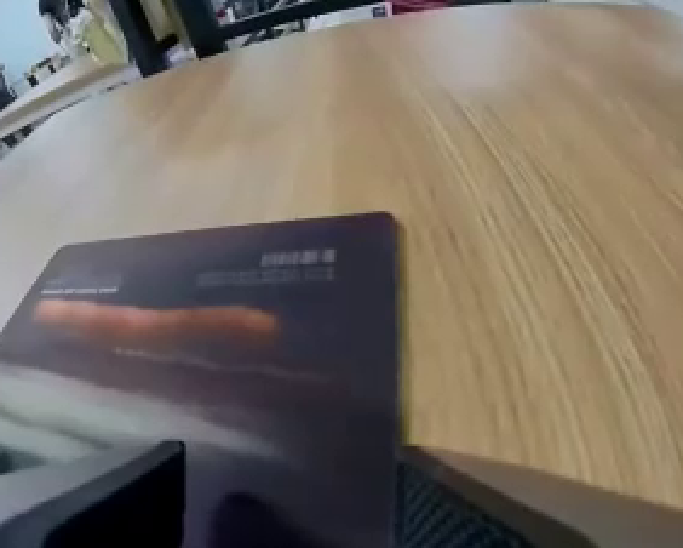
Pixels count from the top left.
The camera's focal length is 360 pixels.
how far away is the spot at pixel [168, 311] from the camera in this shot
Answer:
6.4 in
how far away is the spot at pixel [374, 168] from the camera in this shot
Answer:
8.6 in
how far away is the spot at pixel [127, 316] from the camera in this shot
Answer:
6.5 in
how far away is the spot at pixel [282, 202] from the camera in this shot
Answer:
8.3 in
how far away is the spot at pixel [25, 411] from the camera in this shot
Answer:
5.2 in
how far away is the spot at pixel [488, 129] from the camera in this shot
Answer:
9.1 in
